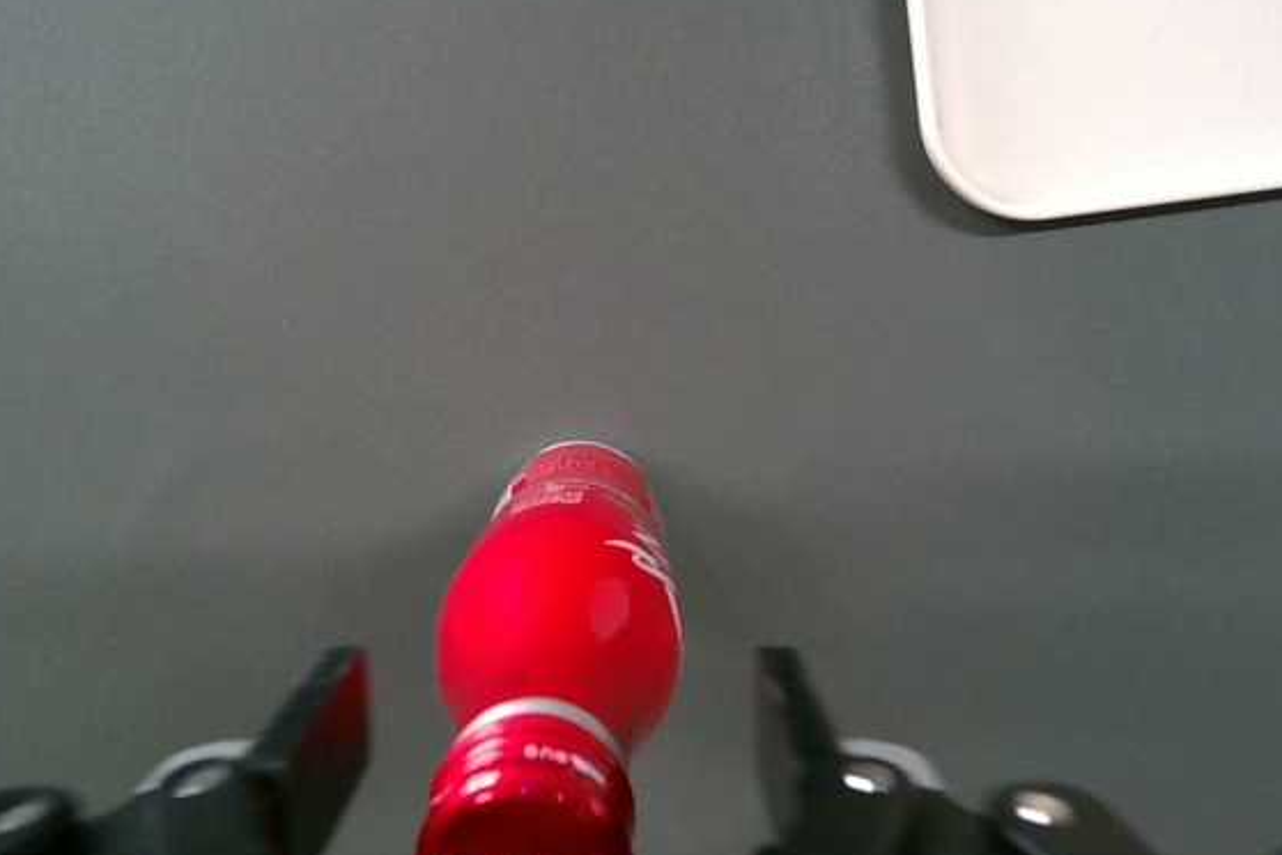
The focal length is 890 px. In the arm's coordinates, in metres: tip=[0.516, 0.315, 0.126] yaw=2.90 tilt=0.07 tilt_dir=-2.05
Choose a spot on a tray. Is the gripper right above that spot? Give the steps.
Tray: at (1110, 8)
Going straight down, the gripper lands at: (549, 680)
Gap right in the image ≈ 0.172 m
Gap up in the image ≈ 0.158 m
Image right, in the arm's axes = (cos(yaw), sin(yaw)) = (cos(2.90), sin(2.90)) = (-0.971, 0.239)
Image up, in the arm's axes = (-sin(yaw), cos(yaw)) = (-0.239, -0.971)
Move = gap right × image right + gap up × image up = 0.172 × (-0.971, 0.239) + 0.158 × (-0.239, -0.971) = (-0.205, -0.112) m
Goal = tip + move = (0.516, 0.315) + (-0.205, -0.112) = (0.311, 0.203) m
Distance to move = √((-0.205)² + (-0.112)²) = 0.234 m
Lined up (within 0.02 m)? 0.234 ≥ 0.02, so no
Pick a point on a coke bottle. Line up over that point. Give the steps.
Coke bottle: at (557, 672)
Going straight down, the gripper lands at: (549, 680)
Gap right in the image ≈ 0.003 m
Gap up in the image ≈ 0.006 m
Image right, in the arm's axes = (cos(yaw), sin(yaw)) = (cos(2.90), sin(2.90)) = (-0.971, 0.239)
Image up, in the arm's axes = (-sin(yaw), cos(yaw)) = (-0.239, -0.971)
Move = gap right × image right + gap up × image up = 0.003 × (-0.971, 0.239) + 0.006 × (-0.239, -0.971) = (-0.004, -0.005) m
Goal = tip + move = (0.516, 0.315) + (-0.004, -0.005) = (0.512, 0.310) m
Distance to move = √((-0.004)² + (-0.005)²) = 0.006 m
Lined up before moving (within 0.02 m)? 0.006 < 0.02, so yes
